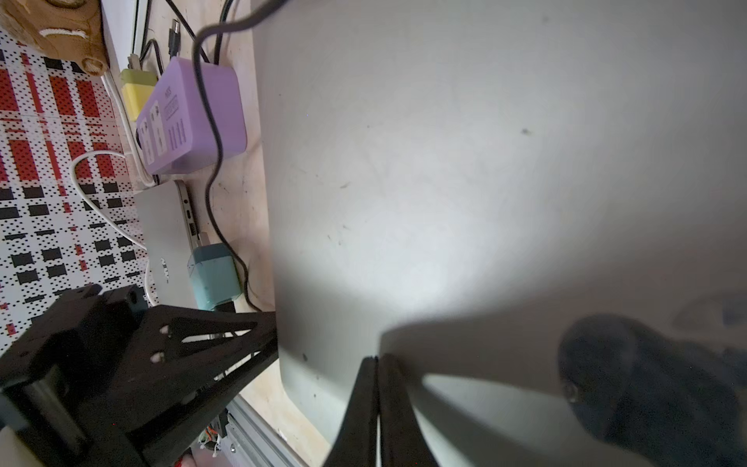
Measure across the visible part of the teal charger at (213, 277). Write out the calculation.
Physical size ≈ 4.7 cm
Endpoints: (204, 246), (221, 304)
Size in the image = √((221 − 204)² + (304 − 246)²) = 60 px
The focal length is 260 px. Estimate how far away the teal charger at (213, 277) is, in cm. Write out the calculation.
Depth = focal length × physical size / size in the image = 260 × 4.7 / 60 = 20.4 cm
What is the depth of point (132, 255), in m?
0.58
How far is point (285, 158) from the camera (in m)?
0.12
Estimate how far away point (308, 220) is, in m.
0.11
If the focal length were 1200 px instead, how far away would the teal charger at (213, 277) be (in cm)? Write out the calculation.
Depth = focal length × physical size / size in the image = 1200 × 4.7 / 60 = 94.0 cm
